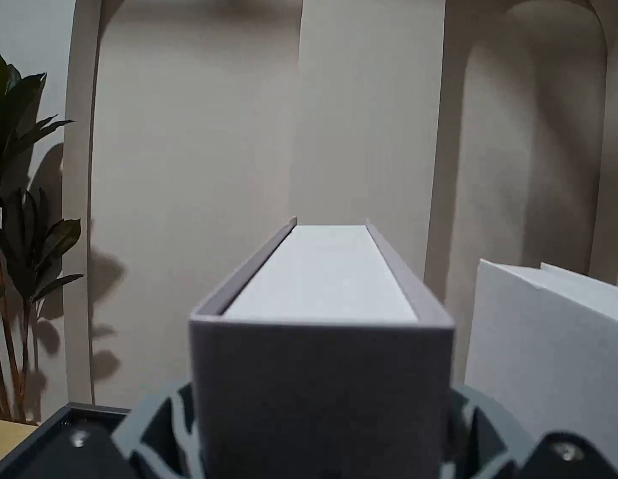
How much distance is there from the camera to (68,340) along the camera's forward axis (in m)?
1.49

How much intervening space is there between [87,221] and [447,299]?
1.47m

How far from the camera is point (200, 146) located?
1.59 metres

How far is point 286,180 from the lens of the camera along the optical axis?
5.236ft

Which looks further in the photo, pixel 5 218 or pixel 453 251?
pixel 453 251

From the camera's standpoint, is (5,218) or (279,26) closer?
(5,218)

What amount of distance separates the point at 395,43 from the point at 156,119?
36.37 inches

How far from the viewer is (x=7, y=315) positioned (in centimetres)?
137.5

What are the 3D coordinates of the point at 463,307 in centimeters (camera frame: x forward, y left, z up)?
(165.3, -63.2, -28.0)

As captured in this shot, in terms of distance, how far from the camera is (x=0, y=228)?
1269mm

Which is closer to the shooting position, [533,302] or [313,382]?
[313,382]

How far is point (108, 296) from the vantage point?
164.5 cm

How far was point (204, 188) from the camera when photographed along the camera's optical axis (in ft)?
5.26

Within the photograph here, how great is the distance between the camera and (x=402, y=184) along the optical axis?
4.645 ft

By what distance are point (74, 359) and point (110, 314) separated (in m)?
0.22

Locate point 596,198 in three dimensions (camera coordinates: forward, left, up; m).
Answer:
(1.619, -1.207, 0.179)

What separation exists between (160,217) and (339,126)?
0.78 m

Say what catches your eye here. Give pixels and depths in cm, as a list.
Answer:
- white book [609, 348]: 12.0 cm
- grey Special Issue book [321, 360]: 7.5 cm
